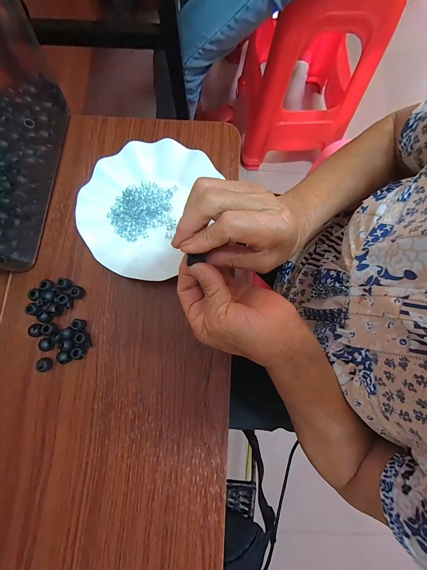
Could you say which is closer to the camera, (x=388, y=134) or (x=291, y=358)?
(x=291, y=358)

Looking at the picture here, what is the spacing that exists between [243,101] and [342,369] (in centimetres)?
116.6

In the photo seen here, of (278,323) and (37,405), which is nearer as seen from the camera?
(278,323)

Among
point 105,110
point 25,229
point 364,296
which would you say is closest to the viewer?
point 364,296

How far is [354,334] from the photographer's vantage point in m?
0.22

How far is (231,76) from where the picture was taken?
3.686 ft

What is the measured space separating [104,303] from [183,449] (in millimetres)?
196

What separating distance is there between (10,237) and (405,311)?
38.8cm

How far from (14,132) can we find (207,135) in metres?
0.26

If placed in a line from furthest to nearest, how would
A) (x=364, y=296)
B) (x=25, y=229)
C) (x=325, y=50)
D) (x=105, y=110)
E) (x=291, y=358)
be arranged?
(x=105, y=110)
(x=325, y=50)
(x=25, y=229)
(x=364, y=296)
(x=291, y=358)

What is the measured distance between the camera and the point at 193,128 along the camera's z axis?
0.35 metres

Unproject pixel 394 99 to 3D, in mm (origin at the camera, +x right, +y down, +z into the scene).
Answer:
(1208, -1240, 1568)

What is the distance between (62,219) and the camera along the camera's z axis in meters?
0.32

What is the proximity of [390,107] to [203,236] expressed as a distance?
2.22 m

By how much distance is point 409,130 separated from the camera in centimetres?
23.2

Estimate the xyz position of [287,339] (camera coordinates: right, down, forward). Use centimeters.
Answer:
(5.9, 4.3, 18.5)

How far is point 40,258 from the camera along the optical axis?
1.020ft

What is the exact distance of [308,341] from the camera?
19.6 centimetres

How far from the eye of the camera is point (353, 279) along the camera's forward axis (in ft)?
0.74

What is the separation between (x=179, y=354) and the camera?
0.926 ft

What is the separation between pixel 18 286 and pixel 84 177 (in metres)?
0.17

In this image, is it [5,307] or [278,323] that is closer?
[278,323]

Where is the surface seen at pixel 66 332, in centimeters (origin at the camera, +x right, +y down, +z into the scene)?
(-17.5, 5.7, 28.0)
